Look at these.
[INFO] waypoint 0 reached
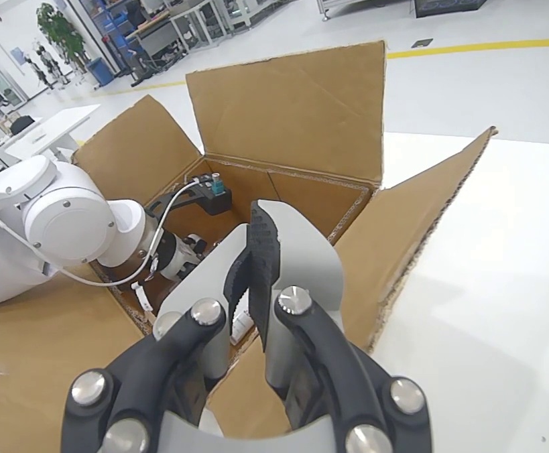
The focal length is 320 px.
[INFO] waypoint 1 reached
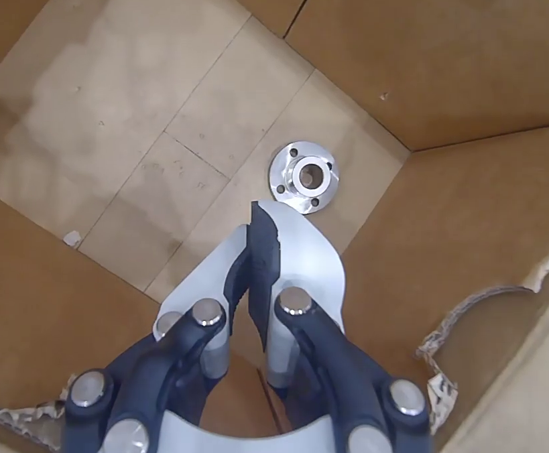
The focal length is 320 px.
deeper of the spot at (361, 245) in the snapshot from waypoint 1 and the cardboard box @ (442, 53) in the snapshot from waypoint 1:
the spot at (361, 245) in the snapshot from waypoint 1
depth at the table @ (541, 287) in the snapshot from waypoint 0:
0.34 m
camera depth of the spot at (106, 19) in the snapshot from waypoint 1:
0.22 m
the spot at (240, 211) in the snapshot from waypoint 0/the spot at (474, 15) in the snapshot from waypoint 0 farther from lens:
the spot at (474, 15) in the snapshot from waypoint 0
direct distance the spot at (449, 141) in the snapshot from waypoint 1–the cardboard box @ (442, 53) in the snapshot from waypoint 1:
0.08 m
